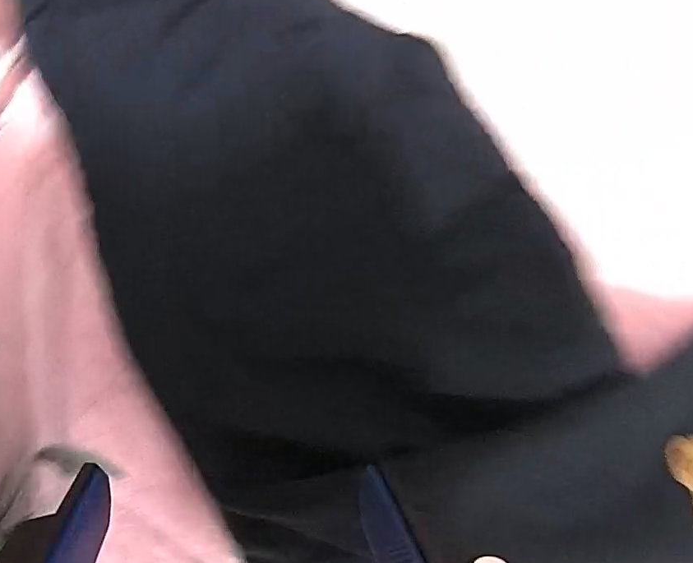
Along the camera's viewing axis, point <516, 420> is 7.1 inches out.
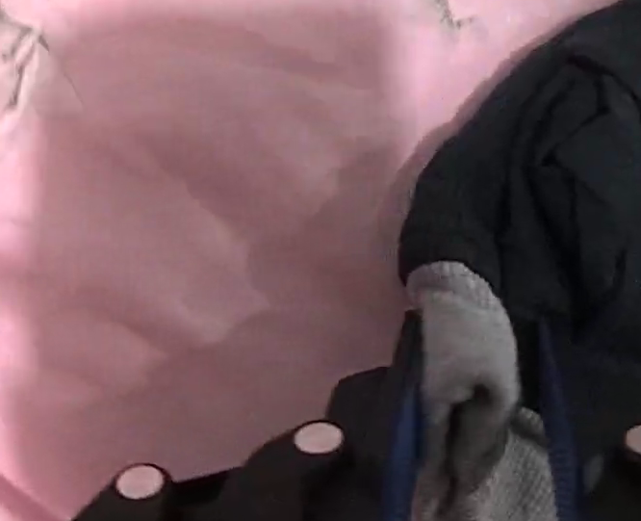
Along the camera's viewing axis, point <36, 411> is 5.4 inches out.
